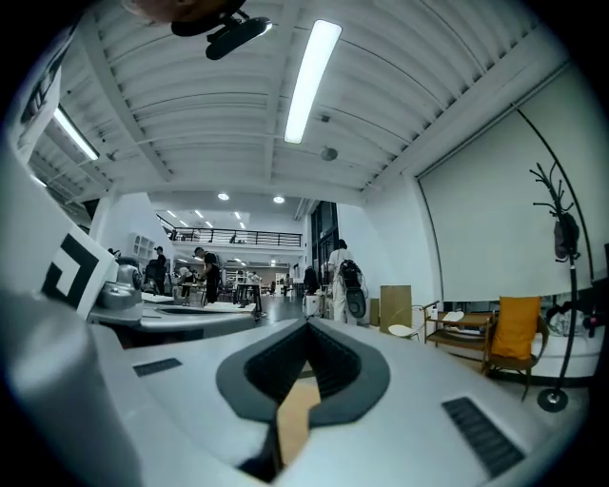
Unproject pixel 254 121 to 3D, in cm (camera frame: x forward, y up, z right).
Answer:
(131.6, 147.2, -61.3)

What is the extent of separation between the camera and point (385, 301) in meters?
2.093

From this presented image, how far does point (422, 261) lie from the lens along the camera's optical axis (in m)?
1.587

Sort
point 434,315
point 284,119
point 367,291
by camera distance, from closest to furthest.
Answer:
point 434,315 → point 284,119 → point 367,291

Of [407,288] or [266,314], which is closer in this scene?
[407,288]

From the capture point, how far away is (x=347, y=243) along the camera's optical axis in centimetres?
349.8

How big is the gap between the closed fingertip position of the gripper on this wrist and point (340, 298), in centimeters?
218.3

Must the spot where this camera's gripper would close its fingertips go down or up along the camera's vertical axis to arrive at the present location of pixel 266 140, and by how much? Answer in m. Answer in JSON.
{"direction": "up", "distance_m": 1.329}

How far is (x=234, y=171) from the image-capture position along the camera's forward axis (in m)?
2.126

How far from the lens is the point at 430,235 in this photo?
61.87 inches

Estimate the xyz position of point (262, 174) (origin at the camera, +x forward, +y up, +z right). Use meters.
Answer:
(2.267, 1.243, -0.769)

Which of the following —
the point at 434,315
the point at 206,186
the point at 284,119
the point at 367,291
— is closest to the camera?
the point at 434,315

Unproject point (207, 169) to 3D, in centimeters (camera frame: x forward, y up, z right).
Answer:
(196.5, 129.1, -165.8)

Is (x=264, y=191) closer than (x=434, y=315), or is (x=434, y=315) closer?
(x=434, y=315)

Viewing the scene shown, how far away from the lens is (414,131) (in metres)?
1.370

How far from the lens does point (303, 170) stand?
226.7 cm

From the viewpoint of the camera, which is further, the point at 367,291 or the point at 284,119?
the point at 367,291

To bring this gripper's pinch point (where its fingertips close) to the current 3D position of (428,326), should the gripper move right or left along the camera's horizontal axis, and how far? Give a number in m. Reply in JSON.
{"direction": "right", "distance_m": 1.461}

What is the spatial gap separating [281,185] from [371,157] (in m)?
1.553

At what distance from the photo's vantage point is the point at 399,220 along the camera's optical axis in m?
2.001

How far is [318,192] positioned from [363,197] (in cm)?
99.6

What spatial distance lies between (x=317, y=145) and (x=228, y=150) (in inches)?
50.16

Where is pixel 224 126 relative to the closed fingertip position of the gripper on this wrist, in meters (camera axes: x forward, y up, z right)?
(1.193, 1.504, -0.994)

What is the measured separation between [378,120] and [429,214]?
1438 millimetres

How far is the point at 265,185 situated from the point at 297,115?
1.374 m

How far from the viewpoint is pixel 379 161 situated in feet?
6.576

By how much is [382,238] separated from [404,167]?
120.8 cm
